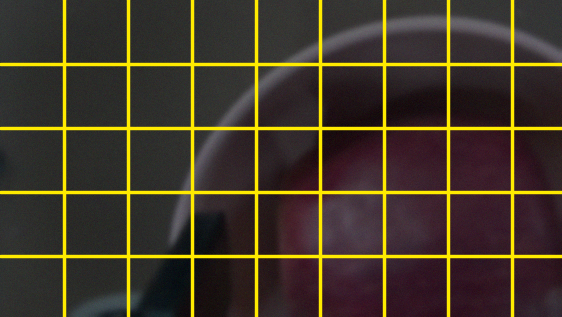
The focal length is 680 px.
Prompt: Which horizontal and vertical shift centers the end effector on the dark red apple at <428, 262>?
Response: 1 mm to the left, 3 mm down.

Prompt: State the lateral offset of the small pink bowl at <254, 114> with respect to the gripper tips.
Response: 44 mm to the left.

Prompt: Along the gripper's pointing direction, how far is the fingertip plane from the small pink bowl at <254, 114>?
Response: About 17 mm.

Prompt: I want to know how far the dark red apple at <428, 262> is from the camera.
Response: About 152 mm.

